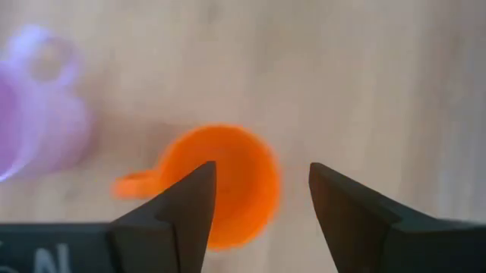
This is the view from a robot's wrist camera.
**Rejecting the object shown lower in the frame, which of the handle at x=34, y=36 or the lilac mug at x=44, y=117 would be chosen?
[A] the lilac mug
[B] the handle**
B

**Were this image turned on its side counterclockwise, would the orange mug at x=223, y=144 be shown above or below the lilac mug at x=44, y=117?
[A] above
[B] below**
A

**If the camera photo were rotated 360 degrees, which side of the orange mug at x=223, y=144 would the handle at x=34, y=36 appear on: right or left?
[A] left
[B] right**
A

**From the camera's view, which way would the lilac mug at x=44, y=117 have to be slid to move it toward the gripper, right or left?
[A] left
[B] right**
B

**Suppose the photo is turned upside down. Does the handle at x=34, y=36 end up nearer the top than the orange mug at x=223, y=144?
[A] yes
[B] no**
B

